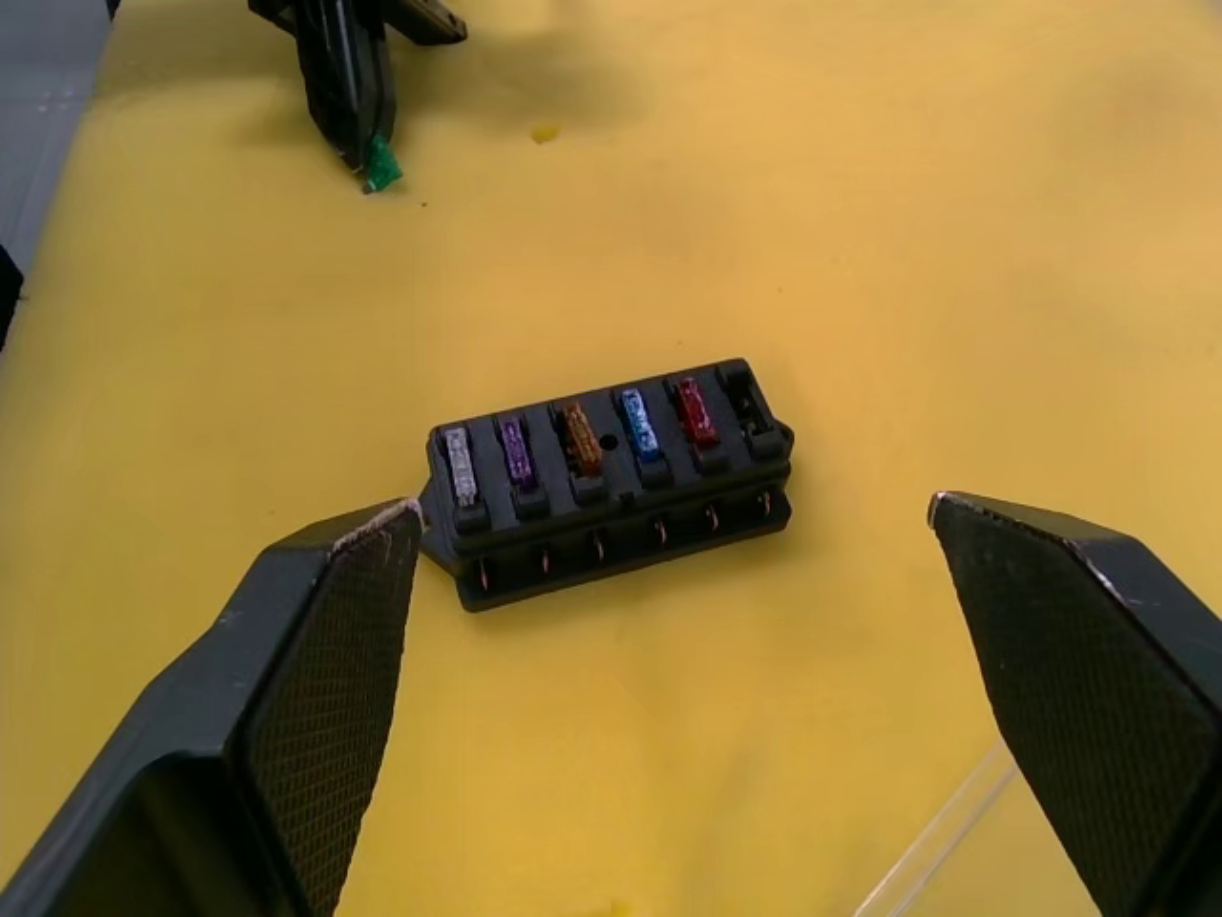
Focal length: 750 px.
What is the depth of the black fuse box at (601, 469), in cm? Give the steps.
Actual size ≈ 4.8 cm
Endpoints: (581, 395), (628, 570)
Size in pixels = √((628 − 581)² + (570 − 395)²) = 181 px
Distance from the camera = focal length × actual size ÷ size in pixels = 750 × 4.8 ÷ 181 = 19.9 cm
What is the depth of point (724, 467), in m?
0.190
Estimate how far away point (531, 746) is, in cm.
18.3
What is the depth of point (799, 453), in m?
0.231
